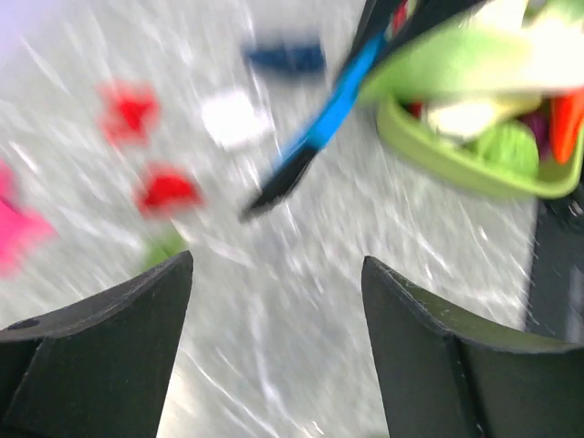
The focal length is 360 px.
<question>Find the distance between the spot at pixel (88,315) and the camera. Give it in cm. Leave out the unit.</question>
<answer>8.3</answer>
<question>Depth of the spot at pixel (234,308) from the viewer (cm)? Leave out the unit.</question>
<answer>38.2</answer>
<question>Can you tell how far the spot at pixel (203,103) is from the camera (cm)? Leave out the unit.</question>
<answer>47.1</answer>
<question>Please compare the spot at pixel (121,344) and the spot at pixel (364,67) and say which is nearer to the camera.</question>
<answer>spot at pixel (121,344)</answer>
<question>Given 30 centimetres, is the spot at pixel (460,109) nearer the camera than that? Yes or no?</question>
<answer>No.</answer>
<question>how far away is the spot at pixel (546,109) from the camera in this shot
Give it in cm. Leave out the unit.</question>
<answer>48.5</answer>
